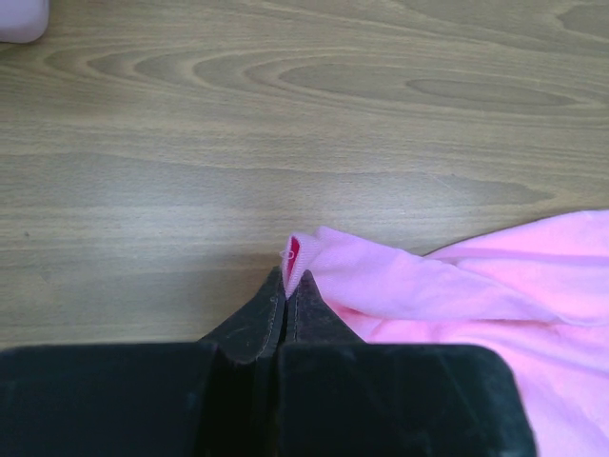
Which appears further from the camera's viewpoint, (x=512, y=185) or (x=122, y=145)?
(x=512, y=185)

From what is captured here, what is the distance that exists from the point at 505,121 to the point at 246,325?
28.9 cm

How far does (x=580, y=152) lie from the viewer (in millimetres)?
307

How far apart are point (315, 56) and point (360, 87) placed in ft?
0.125

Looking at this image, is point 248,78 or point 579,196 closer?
point 248,78

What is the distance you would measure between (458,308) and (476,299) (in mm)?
14

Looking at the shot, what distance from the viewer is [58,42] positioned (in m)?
0.225

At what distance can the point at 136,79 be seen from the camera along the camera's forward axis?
0.234 meters

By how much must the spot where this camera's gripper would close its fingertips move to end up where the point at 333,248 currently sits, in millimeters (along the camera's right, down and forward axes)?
(22, -7, 85)

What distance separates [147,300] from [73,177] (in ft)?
0.284

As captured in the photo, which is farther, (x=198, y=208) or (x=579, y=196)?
(x=579, y=196)

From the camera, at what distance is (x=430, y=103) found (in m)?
0.278

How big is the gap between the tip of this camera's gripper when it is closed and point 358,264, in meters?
0.095

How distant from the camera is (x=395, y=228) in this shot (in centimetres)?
26.7

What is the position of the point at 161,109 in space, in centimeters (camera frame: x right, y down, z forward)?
(-9.3, -8.0, 23.6)

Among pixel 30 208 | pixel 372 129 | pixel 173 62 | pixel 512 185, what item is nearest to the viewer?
pixel 30 208

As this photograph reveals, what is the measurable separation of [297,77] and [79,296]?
19.8 cm

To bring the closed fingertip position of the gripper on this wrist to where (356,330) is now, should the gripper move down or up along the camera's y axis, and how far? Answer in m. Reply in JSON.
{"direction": "down", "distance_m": 0.047}

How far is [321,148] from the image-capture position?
0.846 ft

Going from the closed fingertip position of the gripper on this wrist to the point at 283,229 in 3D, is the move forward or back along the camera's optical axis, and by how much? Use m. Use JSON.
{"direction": "forward", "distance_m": 0.100}

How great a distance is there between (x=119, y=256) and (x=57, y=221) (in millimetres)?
41

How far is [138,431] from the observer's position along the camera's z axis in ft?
0.096

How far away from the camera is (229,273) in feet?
0.788

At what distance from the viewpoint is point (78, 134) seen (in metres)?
0.225

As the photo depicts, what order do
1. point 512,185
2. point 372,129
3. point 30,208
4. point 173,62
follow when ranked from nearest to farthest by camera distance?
point 30,208 → point 173,62 → point 372,129 → point 512,185

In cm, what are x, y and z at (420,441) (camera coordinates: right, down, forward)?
(0.9, 1.6, 2.9)

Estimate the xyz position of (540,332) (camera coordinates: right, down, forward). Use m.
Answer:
(0.171, 0.072, 0.270)
